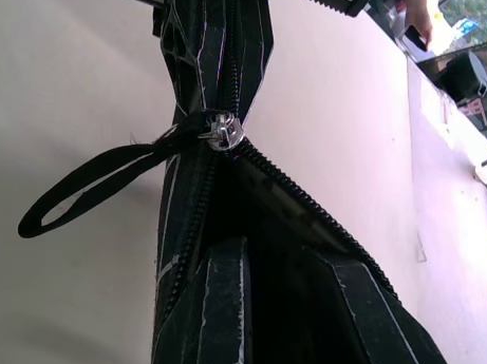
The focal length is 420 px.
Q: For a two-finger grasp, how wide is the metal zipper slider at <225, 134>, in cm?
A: 1.0 centimeters
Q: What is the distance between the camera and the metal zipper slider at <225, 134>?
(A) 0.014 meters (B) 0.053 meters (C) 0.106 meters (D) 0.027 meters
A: C
